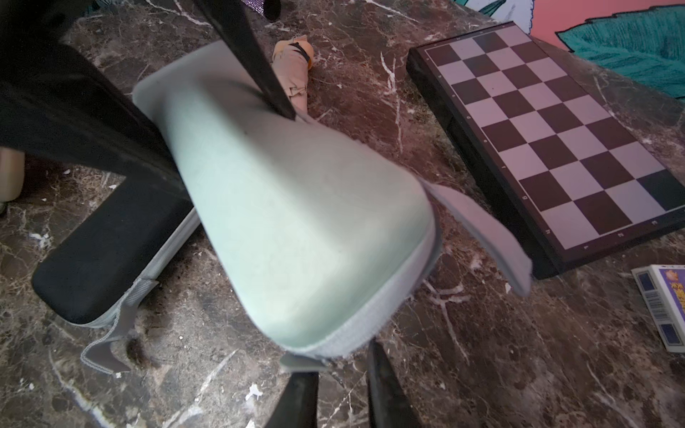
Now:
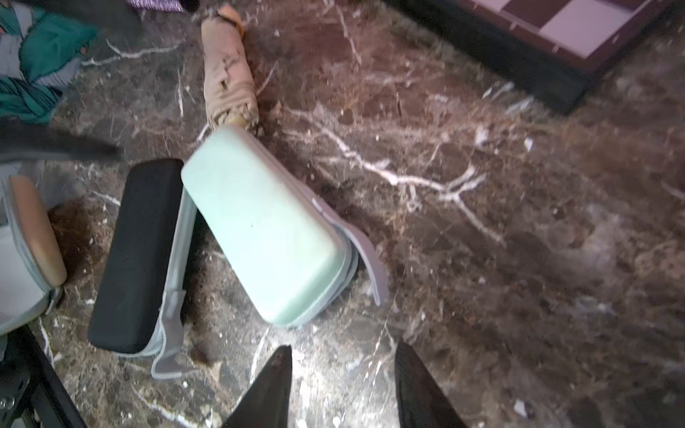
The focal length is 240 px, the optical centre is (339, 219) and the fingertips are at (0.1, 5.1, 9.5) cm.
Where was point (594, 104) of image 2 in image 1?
[559, 280]
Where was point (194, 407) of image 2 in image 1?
[120, 404]
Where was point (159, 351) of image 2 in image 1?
[102, 330]
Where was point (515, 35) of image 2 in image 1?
[524, 204]
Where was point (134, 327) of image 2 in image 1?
[91, 298]
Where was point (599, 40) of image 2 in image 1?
[576, 242]
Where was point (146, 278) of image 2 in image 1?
[130, 255]
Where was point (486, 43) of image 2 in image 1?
[501, 196]
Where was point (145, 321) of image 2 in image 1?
[104, 297]
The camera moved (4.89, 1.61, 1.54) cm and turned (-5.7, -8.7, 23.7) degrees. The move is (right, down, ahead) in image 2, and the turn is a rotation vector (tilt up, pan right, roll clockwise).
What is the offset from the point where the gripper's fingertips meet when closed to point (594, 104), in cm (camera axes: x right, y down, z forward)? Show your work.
Match in image 1: (559, 280)
Lens distortion: small
Without the rotation = (559, 280) rotated by (5.7, 8.7, -23.7) degrees = (639, 147)
Parallax in x = 639 - 594 = 45 px
Pixels from centre = 639 - 339 = 300 px
Depth = (focal length * move right - pixels from centre * move ahead) / parallax = (240 * 4.89 - 300 * 1.54) / 45 = (1173.6 - 462) / 45 = 711.6 / 45 = 15.8 cm
Right of the camera: about 16.9 cm
Down from the camera: about -7.1 cm
Offset = (right, down, depth) - fingertips = (16.9, -7.1, 15.8) - (0.1, 5.1, 9.5) = (16.8, -12.2, 6.3) cm
Between the fingers? no
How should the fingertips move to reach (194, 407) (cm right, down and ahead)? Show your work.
Match in image 1: (120, 404)
Lens distortion: small, but non-square pixels can throw off triangulation
Depth: about 21.0 cm
Right of the camera: about -12.7 cm
Down from the camera: about 15.3 cm
Offset = (right, down, depth) - fingertips = (-12.7, 15.3, 21.0) - (0.1, 5.1, 9.5) = (-12.8, 10.2, 11.5) cm
Between the fingers? no
